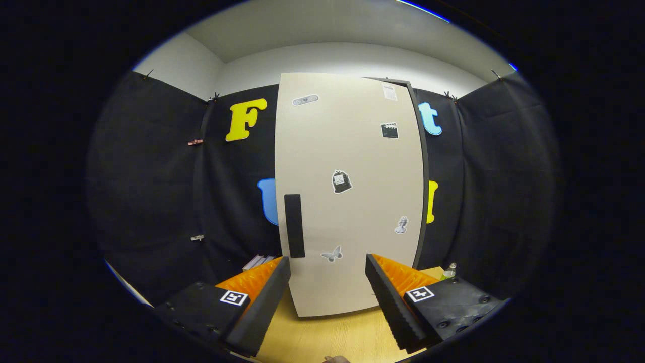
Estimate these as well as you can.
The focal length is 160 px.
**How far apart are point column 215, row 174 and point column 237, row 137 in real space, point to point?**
11.3 inches

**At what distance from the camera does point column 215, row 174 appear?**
32.9 inches

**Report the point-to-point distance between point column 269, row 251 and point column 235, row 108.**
41.8 inches

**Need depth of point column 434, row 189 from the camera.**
34.8 inches

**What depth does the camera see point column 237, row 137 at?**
33.6 inches

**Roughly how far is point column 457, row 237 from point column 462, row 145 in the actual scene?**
29.3 inches

